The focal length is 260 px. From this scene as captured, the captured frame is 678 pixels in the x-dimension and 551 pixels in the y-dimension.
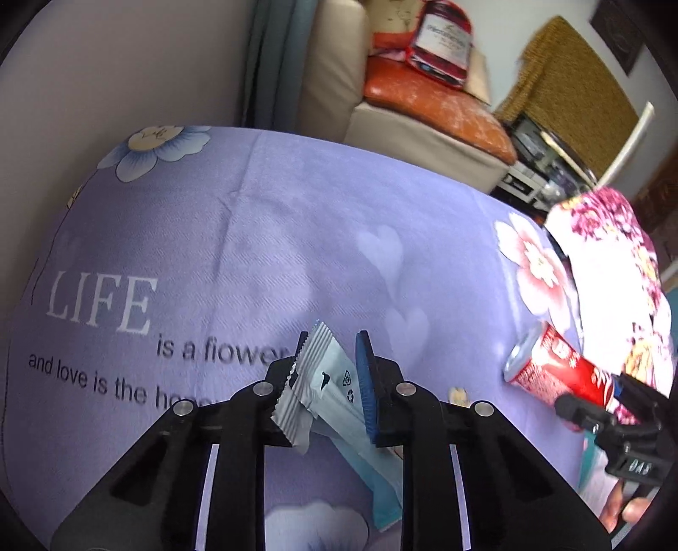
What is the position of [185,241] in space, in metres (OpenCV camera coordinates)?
(-0.101, -0.024, 0.159)

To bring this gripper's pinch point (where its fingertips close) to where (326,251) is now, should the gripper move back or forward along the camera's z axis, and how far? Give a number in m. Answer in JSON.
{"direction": "forward", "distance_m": 0.051}

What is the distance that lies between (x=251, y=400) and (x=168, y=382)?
8.5 centimetres

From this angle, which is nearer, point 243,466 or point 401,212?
point 243,466

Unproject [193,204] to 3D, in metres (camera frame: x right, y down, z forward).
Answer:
(-0.105, -0.054, 0.174)

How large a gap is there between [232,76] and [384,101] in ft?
1.520

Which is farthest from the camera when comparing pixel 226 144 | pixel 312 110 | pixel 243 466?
pixel 312 110

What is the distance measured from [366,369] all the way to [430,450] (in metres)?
0.043

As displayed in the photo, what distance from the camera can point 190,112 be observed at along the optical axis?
1.365 ft

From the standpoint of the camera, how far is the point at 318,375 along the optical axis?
0.097 meters

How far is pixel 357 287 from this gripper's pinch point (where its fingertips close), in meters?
0.055

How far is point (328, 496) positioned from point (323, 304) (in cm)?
12.1

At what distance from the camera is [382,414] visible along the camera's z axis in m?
0.070

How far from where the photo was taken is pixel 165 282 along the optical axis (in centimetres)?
14.4

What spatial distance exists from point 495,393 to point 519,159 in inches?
53.75

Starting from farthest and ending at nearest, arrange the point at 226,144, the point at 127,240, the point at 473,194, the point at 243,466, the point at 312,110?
the point at 312,110 > the point at 473,194 > the point at 226,144 > the point at 127,240 > the point at 243,466

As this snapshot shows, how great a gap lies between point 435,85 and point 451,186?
82.9cm

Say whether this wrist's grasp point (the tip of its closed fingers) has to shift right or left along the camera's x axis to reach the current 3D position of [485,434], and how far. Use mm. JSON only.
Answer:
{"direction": "right", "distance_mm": 44}

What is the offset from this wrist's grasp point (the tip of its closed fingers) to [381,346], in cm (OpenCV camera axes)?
(3.2, 1.0, 3.0)

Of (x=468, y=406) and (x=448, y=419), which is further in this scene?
(x=468, y=406)

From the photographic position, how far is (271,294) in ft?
0.517

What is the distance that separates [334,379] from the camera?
0.100 metres

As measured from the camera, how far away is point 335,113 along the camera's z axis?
715mm

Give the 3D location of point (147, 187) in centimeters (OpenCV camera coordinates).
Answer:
(-15.5, -7.4, 17.0)

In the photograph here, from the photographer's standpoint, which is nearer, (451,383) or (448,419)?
(448,419)

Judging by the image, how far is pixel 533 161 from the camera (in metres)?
1.023

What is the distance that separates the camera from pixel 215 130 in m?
0.221
